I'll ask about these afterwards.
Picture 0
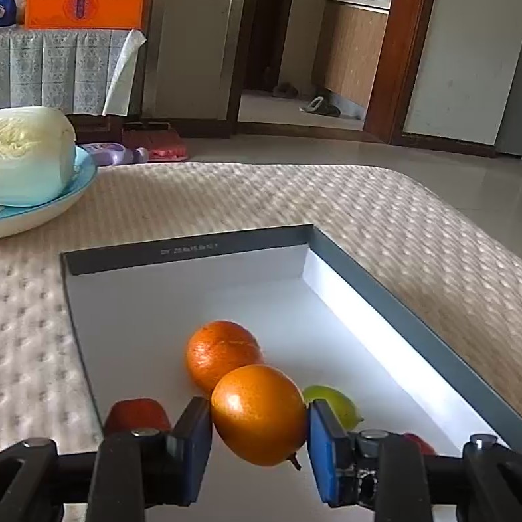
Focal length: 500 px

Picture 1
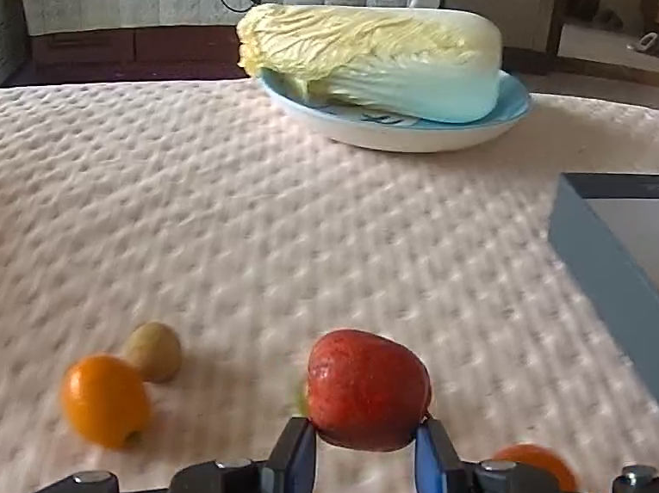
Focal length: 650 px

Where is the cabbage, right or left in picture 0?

left

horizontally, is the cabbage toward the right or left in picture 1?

right

